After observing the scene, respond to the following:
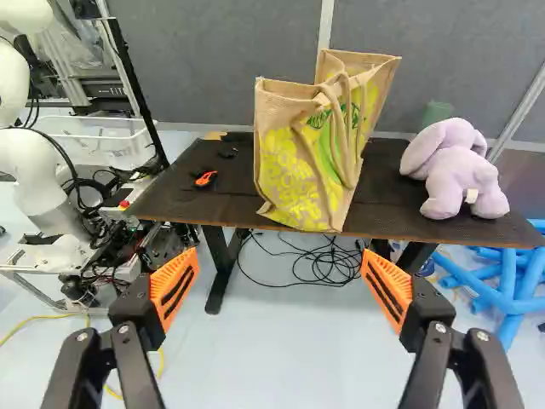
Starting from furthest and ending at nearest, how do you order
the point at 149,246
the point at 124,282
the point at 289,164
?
the point at 149,246, the point at 124,282, the point at 289,164

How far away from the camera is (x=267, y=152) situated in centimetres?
35.0

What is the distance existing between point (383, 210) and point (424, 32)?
0.708 meters

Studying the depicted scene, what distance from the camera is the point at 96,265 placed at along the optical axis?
0.687 meters

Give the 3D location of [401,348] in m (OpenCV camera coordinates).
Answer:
(0.510, 0.570, 0.847)

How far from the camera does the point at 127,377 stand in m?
0.084

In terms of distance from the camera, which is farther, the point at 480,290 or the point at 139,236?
the point at 480,290

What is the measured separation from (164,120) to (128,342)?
1.240m

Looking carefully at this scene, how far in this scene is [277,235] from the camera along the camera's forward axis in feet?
4.327

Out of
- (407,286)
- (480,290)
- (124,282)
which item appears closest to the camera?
(407,286)

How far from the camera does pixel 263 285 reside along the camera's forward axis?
1.059 meters

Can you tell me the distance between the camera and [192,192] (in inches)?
23.52

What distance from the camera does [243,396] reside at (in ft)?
2.403

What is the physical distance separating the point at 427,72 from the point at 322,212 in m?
0.813

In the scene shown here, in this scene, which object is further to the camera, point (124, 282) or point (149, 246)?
point (149, 246)

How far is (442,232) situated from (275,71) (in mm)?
854

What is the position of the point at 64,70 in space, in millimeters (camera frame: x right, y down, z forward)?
(-2827, -1863, 2517)

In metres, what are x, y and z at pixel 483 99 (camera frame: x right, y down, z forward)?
(0.860, -0.482, 0.835)

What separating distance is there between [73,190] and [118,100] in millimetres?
3165

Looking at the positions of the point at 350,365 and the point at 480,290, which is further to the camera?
the point at 480,290

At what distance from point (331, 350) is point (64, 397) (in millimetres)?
963

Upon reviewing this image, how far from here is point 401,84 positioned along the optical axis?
2.716 feet

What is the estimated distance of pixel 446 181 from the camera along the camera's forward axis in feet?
1.612
